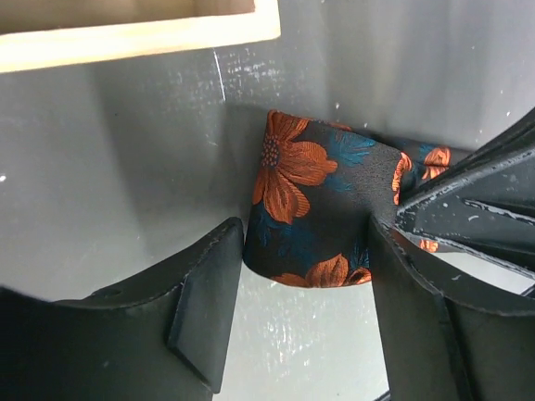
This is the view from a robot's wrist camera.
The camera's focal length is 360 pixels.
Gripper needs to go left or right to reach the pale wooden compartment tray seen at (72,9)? Left
